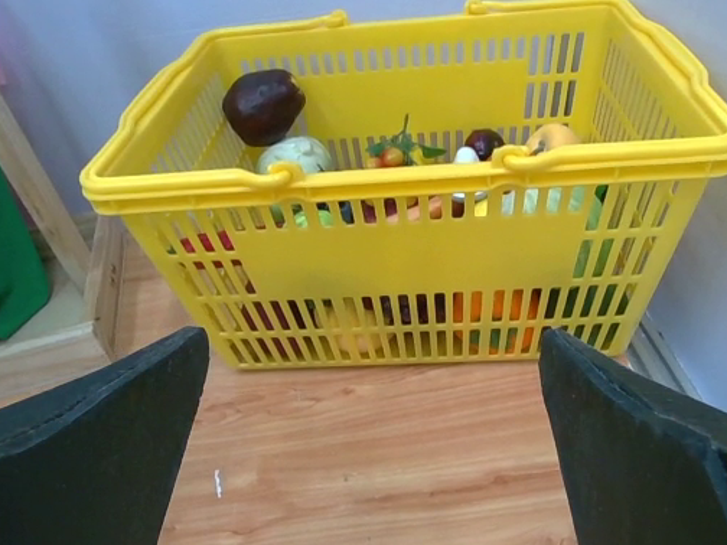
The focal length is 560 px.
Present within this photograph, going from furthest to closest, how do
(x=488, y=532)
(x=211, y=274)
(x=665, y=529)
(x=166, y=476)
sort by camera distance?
(x=211, y=274) → (x=488, y=532) → (x=166, y=476) → (x=665, y=529)

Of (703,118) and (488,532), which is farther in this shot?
(488,532)

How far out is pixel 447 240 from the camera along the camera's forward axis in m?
0.409

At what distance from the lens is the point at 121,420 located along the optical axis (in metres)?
0.107

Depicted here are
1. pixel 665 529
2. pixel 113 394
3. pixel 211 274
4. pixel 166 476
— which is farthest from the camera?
pixel 211 274

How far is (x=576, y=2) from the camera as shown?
0.554 metres

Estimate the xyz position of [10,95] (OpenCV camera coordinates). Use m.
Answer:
(-0.419, -0.210, 0.685)

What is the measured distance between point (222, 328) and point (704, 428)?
18.32 inches

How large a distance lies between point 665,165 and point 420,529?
0.309 metres

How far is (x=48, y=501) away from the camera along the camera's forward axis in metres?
0.085

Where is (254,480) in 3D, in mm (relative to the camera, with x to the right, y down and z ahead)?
(-90, 173, 471)

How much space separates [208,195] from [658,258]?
0.328 metres

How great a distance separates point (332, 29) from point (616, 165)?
1.219ft

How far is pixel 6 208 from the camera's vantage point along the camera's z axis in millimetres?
633

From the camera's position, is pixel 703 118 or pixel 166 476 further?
pixel 703 118

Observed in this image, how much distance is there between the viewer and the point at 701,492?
70 millimetres

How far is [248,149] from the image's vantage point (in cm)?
66.3

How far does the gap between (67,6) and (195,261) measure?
39.8cm

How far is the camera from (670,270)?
520 mm

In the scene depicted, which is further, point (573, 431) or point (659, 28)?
point (659, 28)

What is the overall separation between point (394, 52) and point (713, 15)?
305 millimetres

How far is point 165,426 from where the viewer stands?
0.414 ft

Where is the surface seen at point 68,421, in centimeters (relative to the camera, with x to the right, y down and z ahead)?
(-4.6, 2.3, 9.0)
